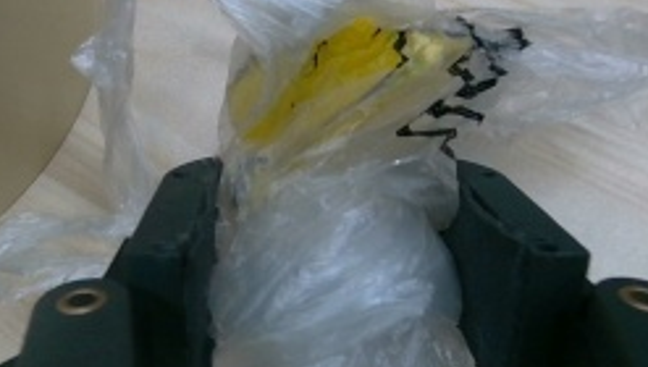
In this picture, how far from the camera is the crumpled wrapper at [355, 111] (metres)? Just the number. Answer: 0.090
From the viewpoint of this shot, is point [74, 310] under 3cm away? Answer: no
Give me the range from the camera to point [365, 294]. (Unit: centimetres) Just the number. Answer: 8.2
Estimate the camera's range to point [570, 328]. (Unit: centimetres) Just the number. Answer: 7.5
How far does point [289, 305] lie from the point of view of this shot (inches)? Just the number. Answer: 3.1
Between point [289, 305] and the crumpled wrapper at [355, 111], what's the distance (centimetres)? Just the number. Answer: 3.2
